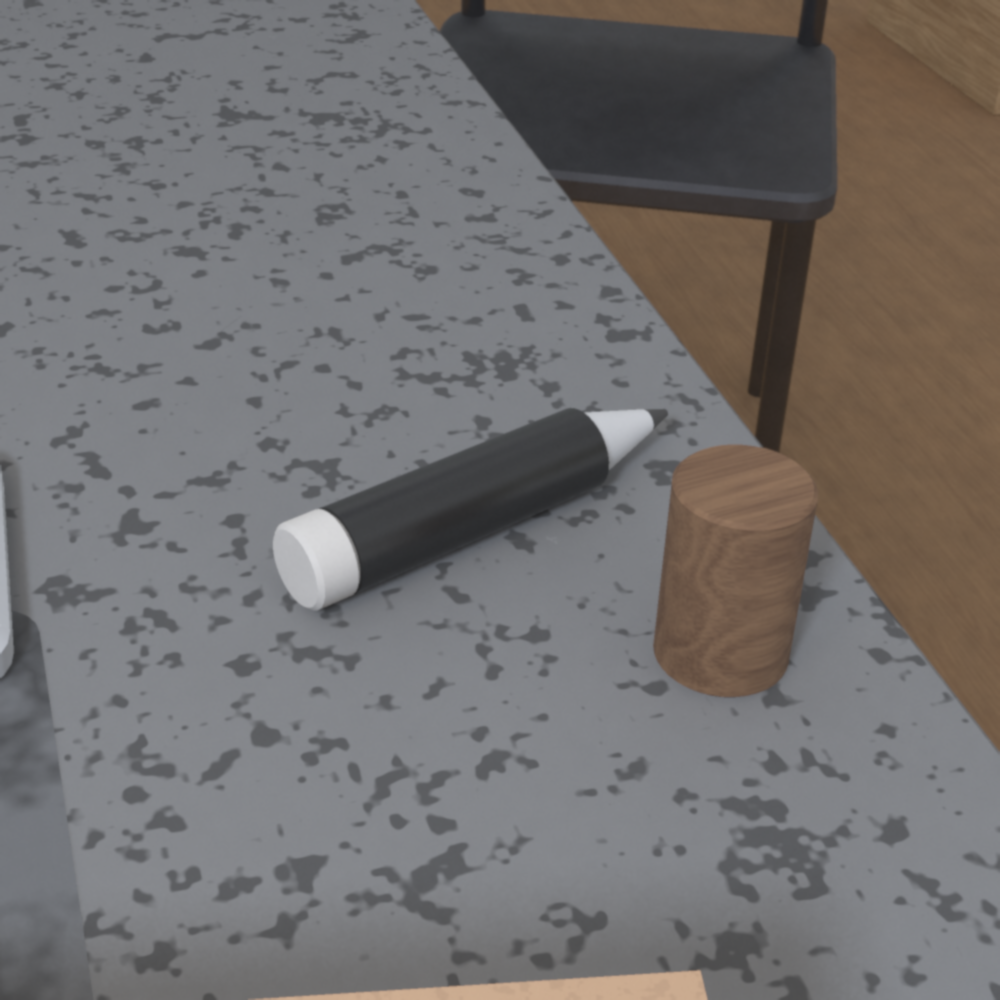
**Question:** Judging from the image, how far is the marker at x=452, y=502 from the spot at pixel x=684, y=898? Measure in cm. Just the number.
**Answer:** 9.7

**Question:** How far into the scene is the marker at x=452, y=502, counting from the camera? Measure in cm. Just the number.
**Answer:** 33.3

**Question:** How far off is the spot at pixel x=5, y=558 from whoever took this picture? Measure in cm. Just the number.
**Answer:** 32.8

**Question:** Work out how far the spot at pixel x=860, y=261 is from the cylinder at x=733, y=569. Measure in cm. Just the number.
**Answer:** 222.0

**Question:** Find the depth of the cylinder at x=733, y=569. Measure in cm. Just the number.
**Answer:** 29.4

